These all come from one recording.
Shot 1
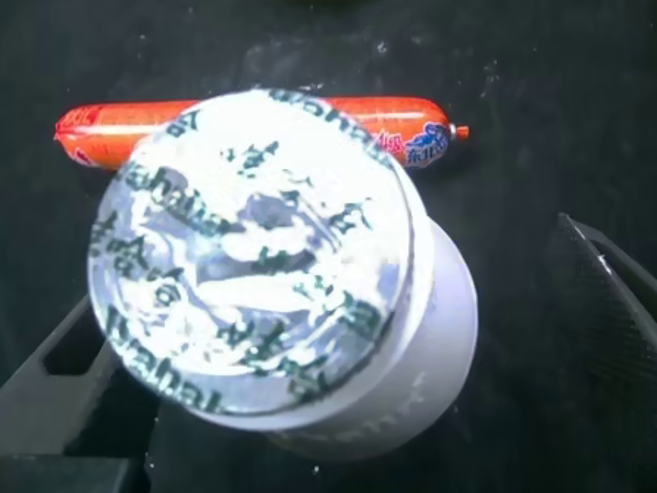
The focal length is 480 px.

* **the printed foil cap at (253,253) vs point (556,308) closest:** the printed foil cap at (253,253)
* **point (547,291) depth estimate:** 17.3 centimetres
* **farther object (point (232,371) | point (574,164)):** point (574,164)
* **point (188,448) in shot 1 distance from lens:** 18.3 centimetres
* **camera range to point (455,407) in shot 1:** 16.8 centimetres
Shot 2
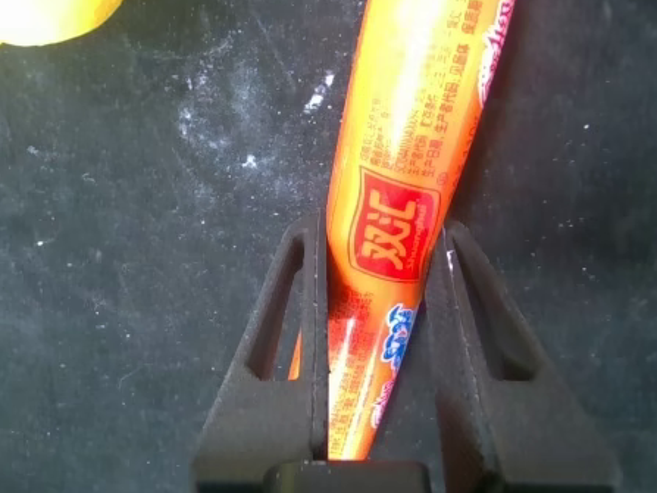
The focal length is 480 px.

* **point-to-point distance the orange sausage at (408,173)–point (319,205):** 3.7 centimetres
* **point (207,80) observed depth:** 12.1 centimetres
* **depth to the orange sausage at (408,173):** 9.9 centimetres
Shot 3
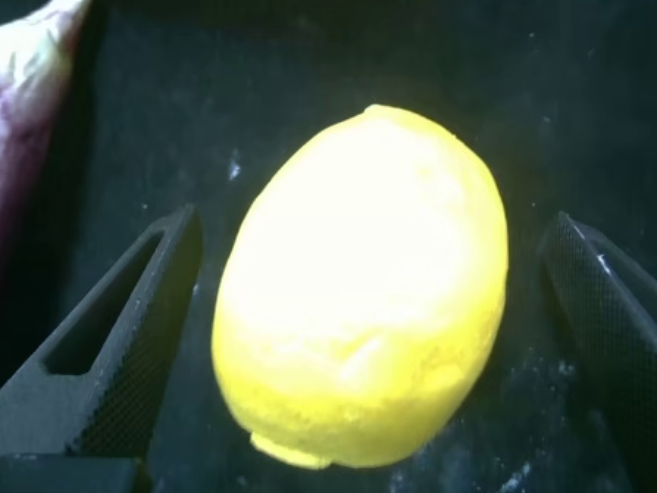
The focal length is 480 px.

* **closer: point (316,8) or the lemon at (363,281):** the lemon at (363,281)
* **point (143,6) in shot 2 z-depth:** 11.6 centimetres
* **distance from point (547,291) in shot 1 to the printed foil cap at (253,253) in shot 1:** 14.0 centimetres
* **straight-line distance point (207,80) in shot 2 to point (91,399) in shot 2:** 11.9 centimetres
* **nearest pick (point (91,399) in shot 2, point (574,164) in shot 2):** point (574,164) in shot 2
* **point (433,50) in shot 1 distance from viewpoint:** 21.0 centimetres
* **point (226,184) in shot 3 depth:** 14.5 centimetres
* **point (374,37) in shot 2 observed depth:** 9.5 centimetres
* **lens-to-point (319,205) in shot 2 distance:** 13.0 centimetres
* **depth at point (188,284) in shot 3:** 11.8 centimetres
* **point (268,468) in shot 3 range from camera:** 14.4 centimetres
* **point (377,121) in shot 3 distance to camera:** 10.2 centimetres
